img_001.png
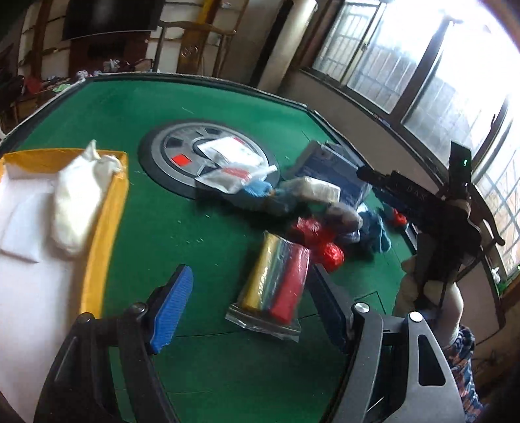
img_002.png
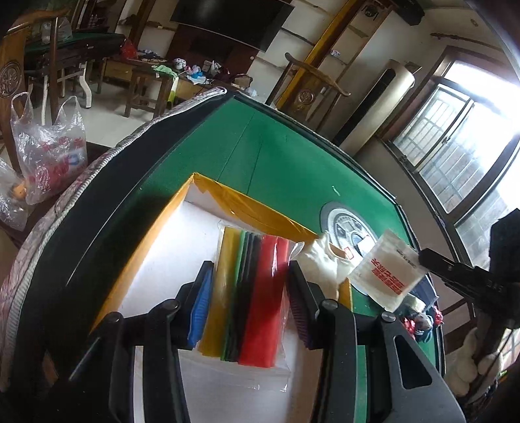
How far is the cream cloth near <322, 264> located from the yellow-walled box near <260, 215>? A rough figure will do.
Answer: Somewhere around 4 inches.
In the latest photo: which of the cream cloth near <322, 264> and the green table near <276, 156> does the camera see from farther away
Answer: Looks like the green table.
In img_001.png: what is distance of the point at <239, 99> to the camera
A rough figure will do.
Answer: I'd estimate 21 inches.
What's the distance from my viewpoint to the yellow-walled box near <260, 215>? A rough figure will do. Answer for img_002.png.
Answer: It's about 9 inches away.
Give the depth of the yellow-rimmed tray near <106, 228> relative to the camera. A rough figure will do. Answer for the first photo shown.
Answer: The camera is 5 inches from the yellow-rimmed tray near <106, 228>.
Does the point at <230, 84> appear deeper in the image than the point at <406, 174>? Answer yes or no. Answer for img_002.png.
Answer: Yes.
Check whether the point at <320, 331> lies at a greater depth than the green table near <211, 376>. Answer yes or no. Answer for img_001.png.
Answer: Yes.
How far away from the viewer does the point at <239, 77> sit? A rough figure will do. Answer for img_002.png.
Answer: Somewhere near 73 inches.
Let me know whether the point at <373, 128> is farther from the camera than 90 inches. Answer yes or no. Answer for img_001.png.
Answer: No.
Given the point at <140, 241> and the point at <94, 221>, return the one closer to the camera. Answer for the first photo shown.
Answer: I'd say the point at <94, 221>.
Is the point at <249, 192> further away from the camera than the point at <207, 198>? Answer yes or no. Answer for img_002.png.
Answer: Yes.
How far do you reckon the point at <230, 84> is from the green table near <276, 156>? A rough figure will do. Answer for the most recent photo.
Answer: I'd say 74 inches.
